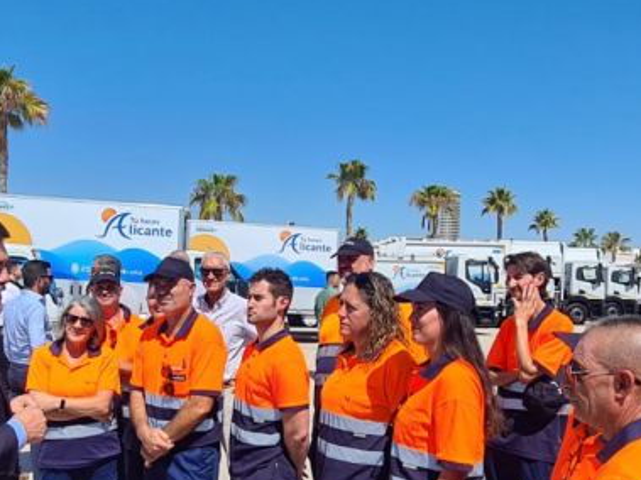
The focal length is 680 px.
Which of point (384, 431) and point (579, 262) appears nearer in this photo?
point (384, 431)

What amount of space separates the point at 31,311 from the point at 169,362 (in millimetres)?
2703

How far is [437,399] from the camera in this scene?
2.46 metres

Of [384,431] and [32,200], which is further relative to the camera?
[32,200]

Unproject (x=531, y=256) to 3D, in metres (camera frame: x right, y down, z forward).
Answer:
(1.32, 0.12, 4.39)

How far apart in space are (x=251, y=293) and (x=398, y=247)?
23.3 meters

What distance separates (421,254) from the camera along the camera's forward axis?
86.6ft

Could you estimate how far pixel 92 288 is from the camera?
4.42 meters

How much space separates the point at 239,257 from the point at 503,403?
14994 mm

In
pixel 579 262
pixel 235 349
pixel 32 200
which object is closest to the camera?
pixel 235 349

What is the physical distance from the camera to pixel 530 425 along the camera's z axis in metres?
3.87

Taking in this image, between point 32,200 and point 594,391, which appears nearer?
point 594,391

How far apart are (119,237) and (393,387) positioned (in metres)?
13.9

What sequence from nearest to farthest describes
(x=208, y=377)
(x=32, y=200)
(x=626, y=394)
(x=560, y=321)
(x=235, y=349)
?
1. (x=626, y=394)
2. (x=208, y=377)
3. (x=560, y=321)
4. (x=235, y=349)
5. (x=32, y=200)

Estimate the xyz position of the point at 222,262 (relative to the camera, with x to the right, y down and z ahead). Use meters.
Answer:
(-0.70, 0.18, 4.76)

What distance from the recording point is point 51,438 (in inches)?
142

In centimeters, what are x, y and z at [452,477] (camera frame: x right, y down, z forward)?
(46, 84, 235)

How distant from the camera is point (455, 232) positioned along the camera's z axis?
54.3m

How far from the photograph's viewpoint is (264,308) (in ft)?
11.4

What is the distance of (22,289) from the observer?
613 centimetres

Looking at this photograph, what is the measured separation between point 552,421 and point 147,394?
2.27m

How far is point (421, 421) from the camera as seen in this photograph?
2499mm

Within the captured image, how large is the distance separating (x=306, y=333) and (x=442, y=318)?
16633 millimetres
